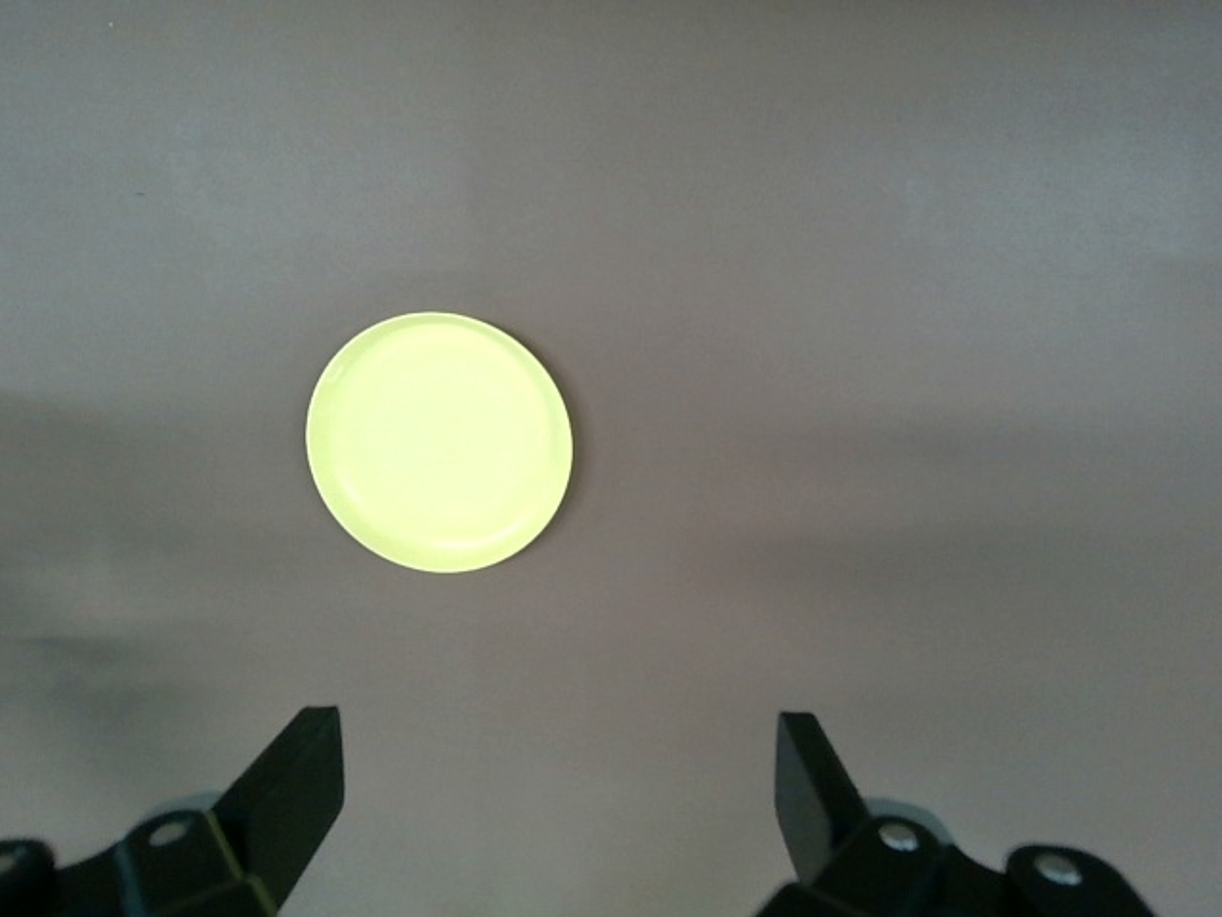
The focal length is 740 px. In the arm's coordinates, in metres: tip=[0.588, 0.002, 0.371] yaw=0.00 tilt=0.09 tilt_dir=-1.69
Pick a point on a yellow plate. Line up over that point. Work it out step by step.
Yellow plate: at (440, 434)
Where the gripper would land: (600, 437)
Error right in the image ≈ -0.114 m
Error up in the image ≈ 0.004 m
Image right, in the arm's axes = (cos(yaw), sin(yaw)) = (cos(0.00), sin(0.00)) = (1.000, 0.000)
Image up, in the arm's axes = (-sin(yaw), cos(yaw)) = (0.000, 1.000)
Move = error right · image right + error up · image up = -0.114 · (1.000, 0.000) + 0.004 · (0.000, 1.000) = (-0.114, 0.004) m
Goal = tip + move = (0.588, 0.002) + (-0.114, 0.004) = (0.474, 0.006) m
Distance to move = √((-0.114)² + 0.004²) = 0.114 m
Lined up before the move (within 0.02 m)? 0.114 ≥ 0.02, so no
